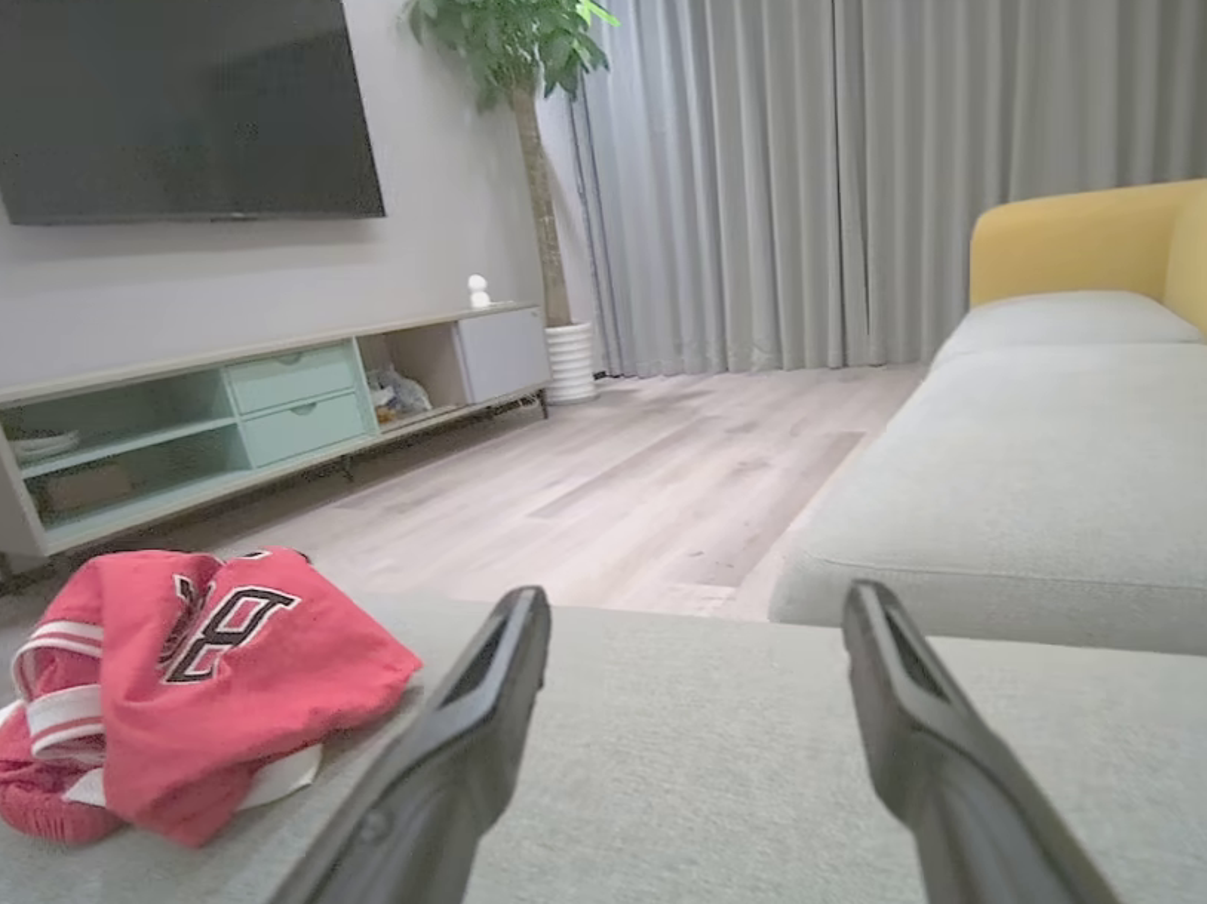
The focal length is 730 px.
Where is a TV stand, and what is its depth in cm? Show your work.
Location: (200, 427)
Edge pixels: (223, 351), (247, 490)
Size in the image = √((247 − 223)² + (490 − 351)²) = 141 px
Real size ≈ 36.8 cm
Distance from the camera = focal length × real size / size in the image = 730 × 36.8 / 141 = 190.5 cm
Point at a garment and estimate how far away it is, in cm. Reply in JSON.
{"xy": [200, 661], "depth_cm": 34.1}
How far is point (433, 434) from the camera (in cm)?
310.1
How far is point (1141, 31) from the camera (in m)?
2.675
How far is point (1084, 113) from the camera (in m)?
2.843
